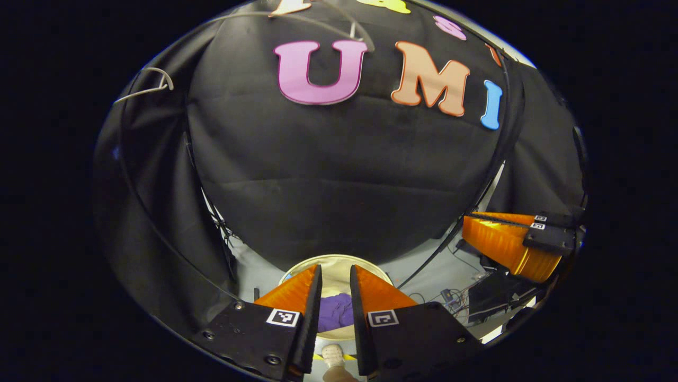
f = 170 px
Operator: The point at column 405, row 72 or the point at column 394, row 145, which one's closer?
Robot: the point at column 405, row 72
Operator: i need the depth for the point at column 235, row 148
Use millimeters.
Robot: around 489 mm
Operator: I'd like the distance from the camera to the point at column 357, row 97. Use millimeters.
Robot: around 444 mm
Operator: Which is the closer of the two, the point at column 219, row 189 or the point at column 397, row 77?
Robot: the point at column 397, row 77
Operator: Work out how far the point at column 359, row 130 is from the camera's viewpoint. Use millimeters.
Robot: around 509 mm
